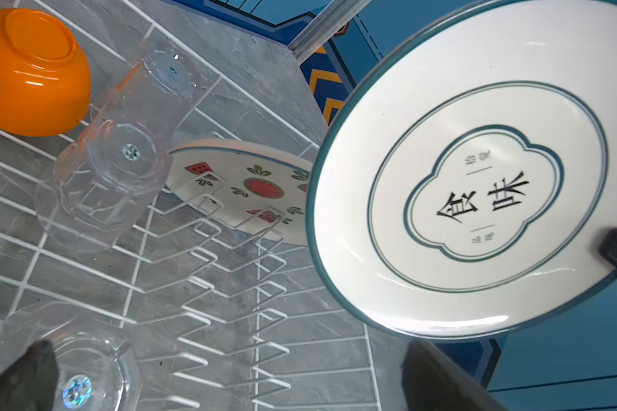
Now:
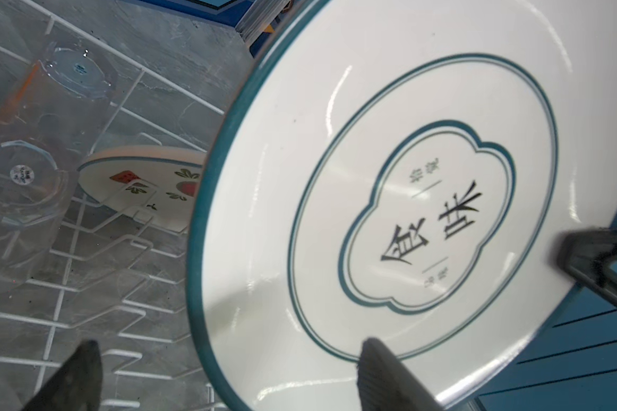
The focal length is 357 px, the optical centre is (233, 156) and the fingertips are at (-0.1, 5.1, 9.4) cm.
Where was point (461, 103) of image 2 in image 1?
[515, 114]
